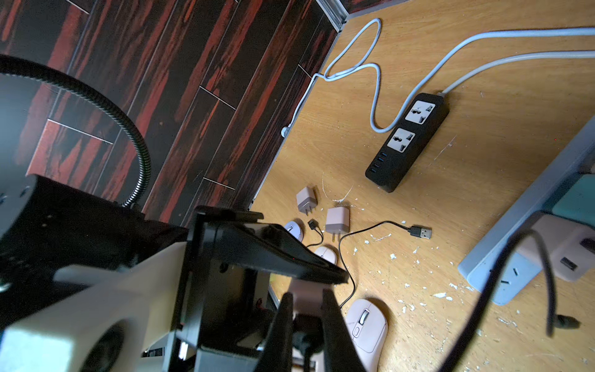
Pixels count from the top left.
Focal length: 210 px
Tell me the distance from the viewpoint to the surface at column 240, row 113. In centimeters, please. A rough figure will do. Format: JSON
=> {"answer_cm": 65}
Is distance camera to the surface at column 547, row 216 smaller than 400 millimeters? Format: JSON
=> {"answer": true}
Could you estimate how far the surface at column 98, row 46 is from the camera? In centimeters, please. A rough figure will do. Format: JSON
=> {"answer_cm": 45}
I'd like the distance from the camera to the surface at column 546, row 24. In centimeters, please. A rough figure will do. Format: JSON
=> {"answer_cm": 28}
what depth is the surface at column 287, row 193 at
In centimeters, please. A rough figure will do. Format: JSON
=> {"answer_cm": 57}
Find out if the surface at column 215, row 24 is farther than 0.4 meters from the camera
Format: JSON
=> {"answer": true}
